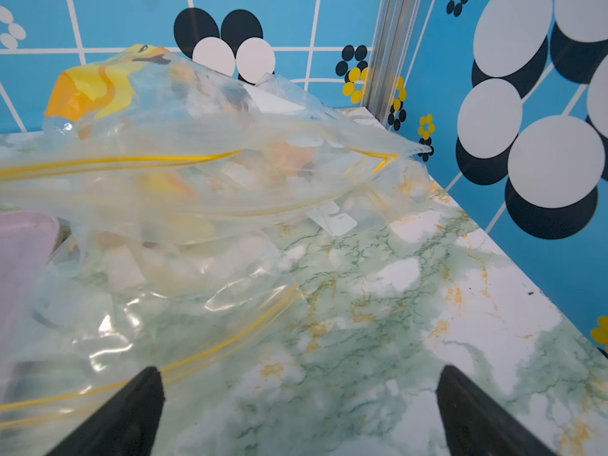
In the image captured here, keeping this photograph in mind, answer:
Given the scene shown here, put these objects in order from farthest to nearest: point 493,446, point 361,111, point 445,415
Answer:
point 361,111
point 445,415
point 493,446

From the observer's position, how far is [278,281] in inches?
8.57

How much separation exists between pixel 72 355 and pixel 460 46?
459 mm

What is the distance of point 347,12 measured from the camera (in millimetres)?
401

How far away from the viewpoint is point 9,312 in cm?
17.6

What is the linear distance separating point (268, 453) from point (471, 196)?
33.1 centimetres

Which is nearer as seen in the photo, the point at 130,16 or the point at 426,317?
the point at 426,317

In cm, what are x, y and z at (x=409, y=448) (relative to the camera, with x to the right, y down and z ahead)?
(5.6, 11.1, 15.8)

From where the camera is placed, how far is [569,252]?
268 millimetres

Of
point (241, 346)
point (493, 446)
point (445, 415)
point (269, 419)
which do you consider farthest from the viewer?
point (241, 346)

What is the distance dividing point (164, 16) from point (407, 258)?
0.38 m

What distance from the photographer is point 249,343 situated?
0.607ft

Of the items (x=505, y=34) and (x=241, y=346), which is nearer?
(x=241, y=346)

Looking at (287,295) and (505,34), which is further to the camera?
(505,34)

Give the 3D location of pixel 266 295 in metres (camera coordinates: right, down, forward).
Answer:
(-0.027, 0.046, 0.208)

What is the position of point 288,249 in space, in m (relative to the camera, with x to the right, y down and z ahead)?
(-0.013, 0.017, 0.240)

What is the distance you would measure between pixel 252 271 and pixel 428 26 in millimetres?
384

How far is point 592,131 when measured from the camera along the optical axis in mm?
239

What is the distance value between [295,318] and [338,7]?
40.1 centimetres

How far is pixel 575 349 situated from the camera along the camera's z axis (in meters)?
0.21

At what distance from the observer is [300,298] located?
211mm

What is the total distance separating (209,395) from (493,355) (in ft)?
0.61

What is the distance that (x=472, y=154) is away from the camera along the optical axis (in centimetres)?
34.3
